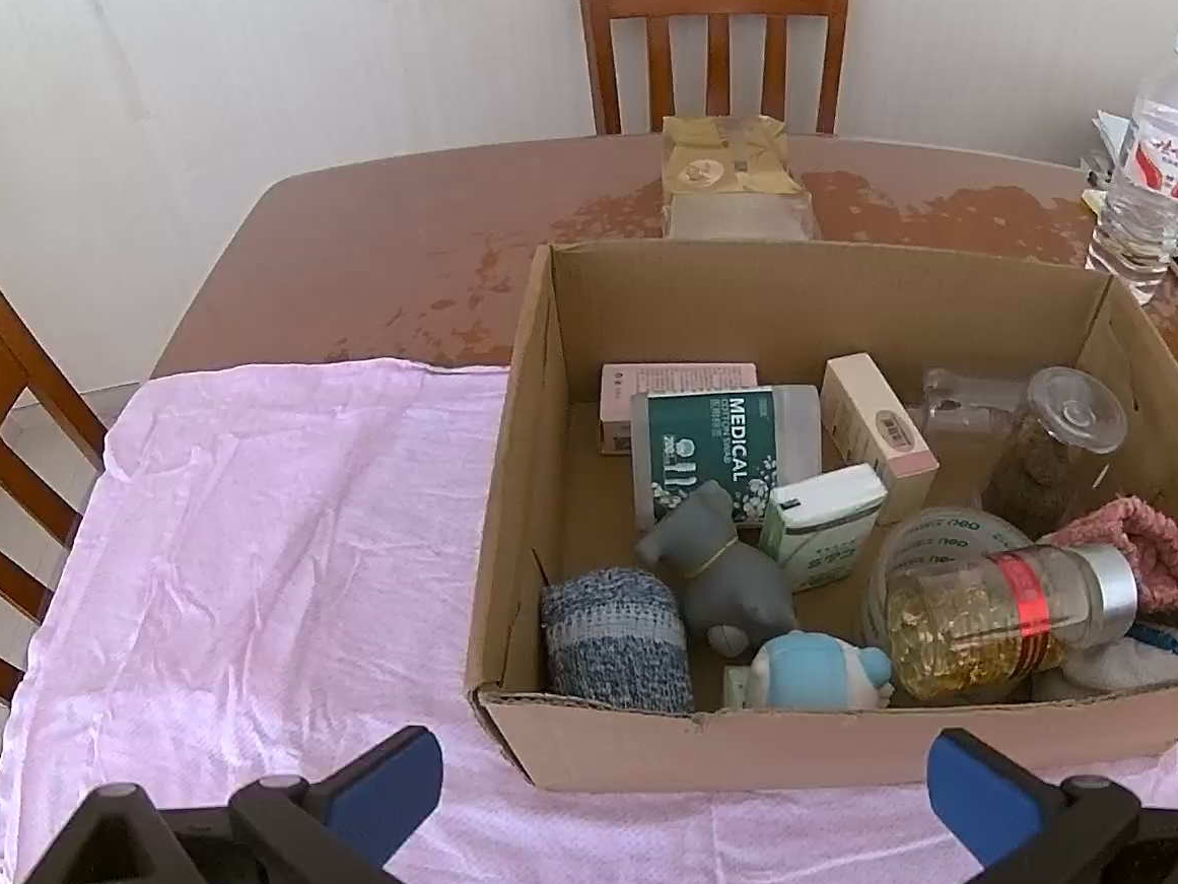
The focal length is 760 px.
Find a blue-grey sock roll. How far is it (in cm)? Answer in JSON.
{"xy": [614, 635], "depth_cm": 27.6}
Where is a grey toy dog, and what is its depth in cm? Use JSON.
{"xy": [725, 574], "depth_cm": 28.5}
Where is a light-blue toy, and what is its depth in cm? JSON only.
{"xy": [817, 671], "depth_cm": 24.8}
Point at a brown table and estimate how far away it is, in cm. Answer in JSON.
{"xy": [370, 250], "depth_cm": 49.0}
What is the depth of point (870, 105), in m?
1.006
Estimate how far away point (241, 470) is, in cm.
37.0
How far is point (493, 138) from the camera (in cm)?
103.3
